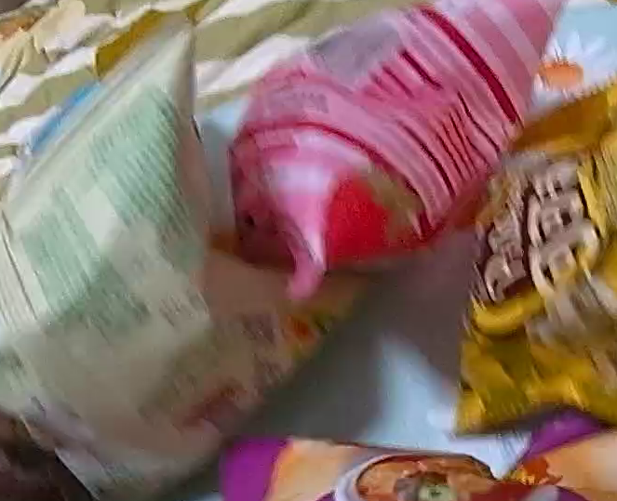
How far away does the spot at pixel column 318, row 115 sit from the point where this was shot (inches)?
Approximately 5.1 in.
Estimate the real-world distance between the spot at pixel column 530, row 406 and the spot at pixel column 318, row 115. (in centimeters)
Approximately 8.6 cm.
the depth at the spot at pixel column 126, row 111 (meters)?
Approximately 0.116 m.
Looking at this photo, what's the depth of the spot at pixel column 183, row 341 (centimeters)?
Approximately 11.4 cm.
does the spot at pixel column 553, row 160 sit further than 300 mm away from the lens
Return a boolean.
False
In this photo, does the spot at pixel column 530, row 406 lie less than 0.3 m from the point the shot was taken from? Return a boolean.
True
